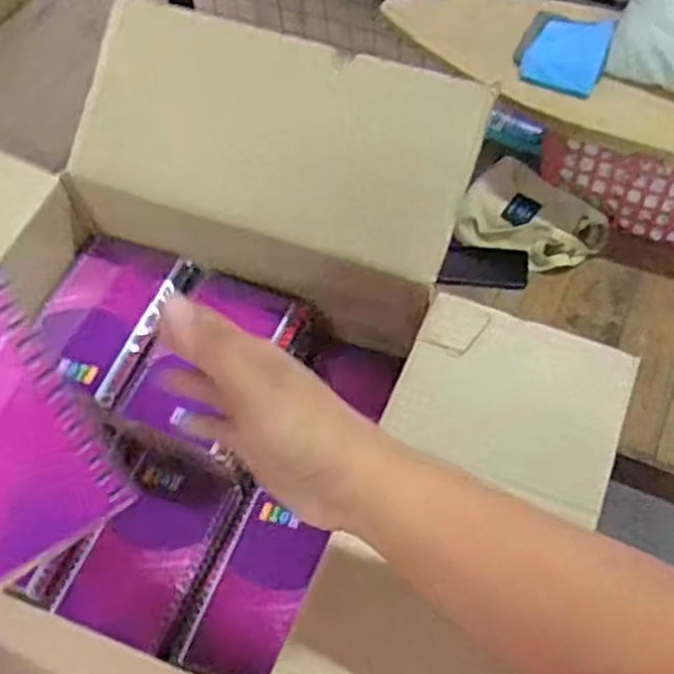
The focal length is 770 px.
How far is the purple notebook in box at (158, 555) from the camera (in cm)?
56.1
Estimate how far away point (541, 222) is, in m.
1.284
